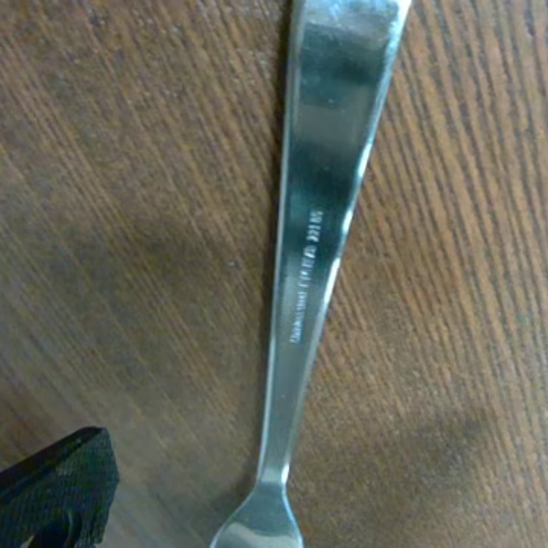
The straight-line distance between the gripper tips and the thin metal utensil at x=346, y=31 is 3.1 inches.
